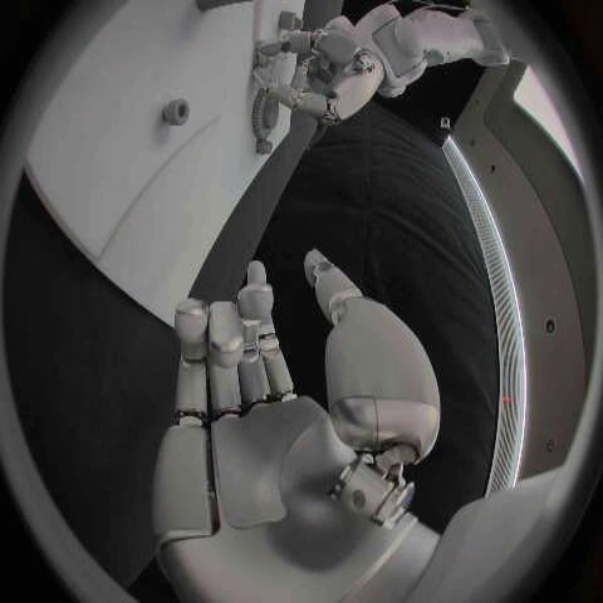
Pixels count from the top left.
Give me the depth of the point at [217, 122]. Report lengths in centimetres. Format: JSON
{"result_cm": 11.8}
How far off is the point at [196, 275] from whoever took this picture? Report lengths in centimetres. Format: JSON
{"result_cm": 17.0}
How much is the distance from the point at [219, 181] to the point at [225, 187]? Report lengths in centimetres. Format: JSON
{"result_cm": 1.7}
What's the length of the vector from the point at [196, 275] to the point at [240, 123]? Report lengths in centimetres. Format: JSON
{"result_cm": 15.5}
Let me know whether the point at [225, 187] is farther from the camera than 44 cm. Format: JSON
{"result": false}
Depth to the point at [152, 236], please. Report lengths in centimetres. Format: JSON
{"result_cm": 9.4}
